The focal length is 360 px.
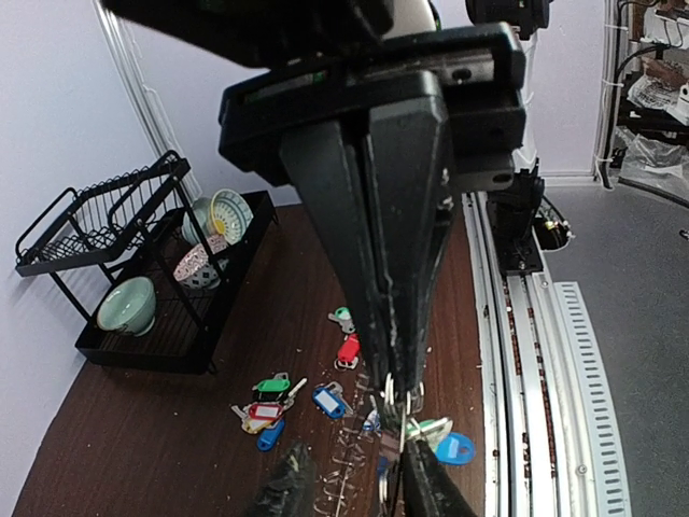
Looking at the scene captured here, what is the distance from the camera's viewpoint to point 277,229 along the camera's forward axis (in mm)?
736

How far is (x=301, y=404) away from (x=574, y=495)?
336mm

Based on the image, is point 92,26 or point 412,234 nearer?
point 412,234

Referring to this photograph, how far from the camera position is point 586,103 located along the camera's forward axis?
575 mm

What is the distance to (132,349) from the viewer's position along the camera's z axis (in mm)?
533

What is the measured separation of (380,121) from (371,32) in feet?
0.097

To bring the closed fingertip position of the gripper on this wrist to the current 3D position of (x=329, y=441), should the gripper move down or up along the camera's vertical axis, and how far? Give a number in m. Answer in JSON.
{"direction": "down", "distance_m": 0.147}

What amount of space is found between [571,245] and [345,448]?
0.471 meters

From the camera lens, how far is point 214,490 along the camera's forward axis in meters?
0.356

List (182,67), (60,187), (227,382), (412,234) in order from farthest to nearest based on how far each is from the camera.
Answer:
(182,67) → (60,187) → (227,382) → (412,234)

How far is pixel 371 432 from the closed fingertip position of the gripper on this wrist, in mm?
323

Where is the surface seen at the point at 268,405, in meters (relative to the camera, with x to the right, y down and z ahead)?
(-0.110, 0.173, 0.430)

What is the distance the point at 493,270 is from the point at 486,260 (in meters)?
0.030

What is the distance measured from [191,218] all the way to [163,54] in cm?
48.1

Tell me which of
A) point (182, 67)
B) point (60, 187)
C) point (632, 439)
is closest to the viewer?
point (632, 439)

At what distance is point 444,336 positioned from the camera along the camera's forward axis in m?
0.465

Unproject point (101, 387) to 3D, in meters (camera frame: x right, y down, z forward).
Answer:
(-0.442, 0.206, 0.504)

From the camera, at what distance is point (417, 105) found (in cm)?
8.4

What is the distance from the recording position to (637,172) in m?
0.621

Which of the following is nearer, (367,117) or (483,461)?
(367,117)

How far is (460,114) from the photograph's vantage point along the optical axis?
103mm

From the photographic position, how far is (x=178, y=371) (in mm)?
466

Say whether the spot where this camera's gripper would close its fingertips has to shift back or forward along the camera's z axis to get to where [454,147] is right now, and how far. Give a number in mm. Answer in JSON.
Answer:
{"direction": "forward", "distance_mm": 27}

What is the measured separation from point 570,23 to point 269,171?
69.1 centimetres

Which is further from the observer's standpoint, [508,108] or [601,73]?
[601,73]

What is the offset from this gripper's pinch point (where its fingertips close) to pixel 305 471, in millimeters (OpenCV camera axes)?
(-13, -2, -14)

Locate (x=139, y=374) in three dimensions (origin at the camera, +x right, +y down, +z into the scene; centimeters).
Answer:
(-35.9, 17.5, 51.4)
